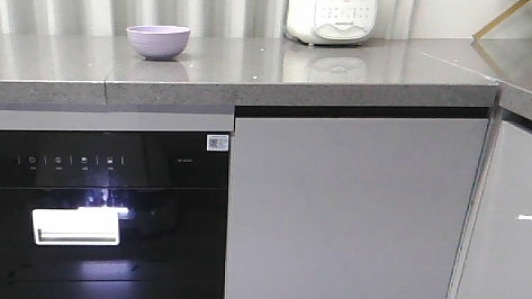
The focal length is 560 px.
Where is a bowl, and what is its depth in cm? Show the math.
Position in the image: (154, 41)
Edges: (131, 42), (187, 42)
Apparent size = 187 - 131 = 56 px
True size ~ 11.4 cm
Depth = focal length * true size / apparent size = 560 * 11.4 / 56 = 114.0 cm
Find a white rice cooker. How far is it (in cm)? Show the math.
Position in the image: (331, 11)
Edges: (287, 11), (376, 11)
Apparent size = 376 - 287 = 89 px
True size ~ 22.4 cm
Depth = focal length * true size / apparent size = 560 * 22.4 / 89 = 140.9 cm
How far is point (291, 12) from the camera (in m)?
1.427
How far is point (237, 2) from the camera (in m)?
1.503
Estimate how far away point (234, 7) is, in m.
1.516
